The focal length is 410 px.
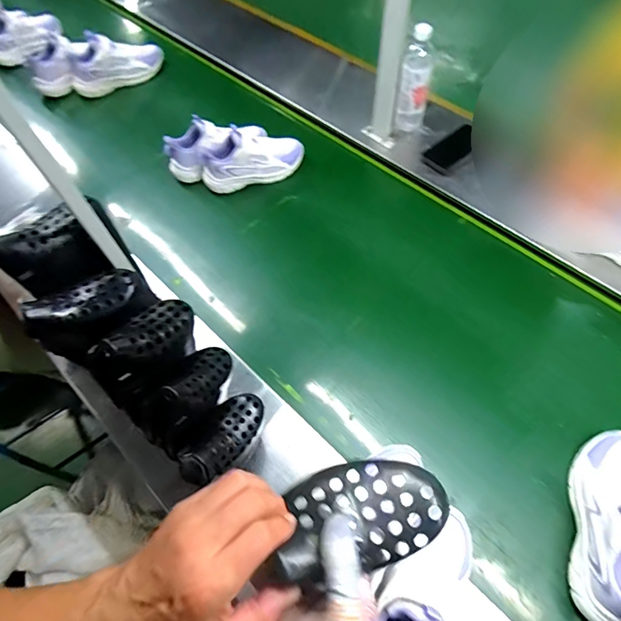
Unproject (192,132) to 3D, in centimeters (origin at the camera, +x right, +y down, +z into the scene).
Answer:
(-26.7, -40.4, 92.7)

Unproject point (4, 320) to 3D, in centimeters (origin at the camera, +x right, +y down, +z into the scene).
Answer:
(-75.7, 2.6, 101.4)

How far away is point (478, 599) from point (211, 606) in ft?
1.382

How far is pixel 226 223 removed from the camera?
0.926 metres

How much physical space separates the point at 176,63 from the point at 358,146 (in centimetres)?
60.0

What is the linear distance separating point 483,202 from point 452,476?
596 mm

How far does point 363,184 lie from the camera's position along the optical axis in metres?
0.906

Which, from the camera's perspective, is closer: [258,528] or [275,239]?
[258,528]

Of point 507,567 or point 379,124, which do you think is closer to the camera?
point 507,567

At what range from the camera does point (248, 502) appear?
0.962 feet

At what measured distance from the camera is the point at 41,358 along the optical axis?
1.042 metres

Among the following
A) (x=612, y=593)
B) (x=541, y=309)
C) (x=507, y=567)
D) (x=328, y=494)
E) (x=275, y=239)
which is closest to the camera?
(x=328, y=494)

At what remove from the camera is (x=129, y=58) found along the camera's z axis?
1.117 meters

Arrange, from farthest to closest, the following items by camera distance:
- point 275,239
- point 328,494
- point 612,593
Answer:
point 275,239 > point 612,593 > point 328,494

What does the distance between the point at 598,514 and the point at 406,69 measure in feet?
2.835

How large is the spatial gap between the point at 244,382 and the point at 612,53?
0.968 metres

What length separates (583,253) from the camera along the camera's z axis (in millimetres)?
829

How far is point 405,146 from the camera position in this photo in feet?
3.185

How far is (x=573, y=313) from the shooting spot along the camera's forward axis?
769 mm

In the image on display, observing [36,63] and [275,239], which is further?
[36,63]

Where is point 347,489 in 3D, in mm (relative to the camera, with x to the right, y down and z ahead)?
(31, 151, 344)

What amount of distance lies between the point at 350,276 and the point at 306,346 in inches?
6.46

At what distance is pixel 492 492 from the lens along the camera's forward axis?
634 mm
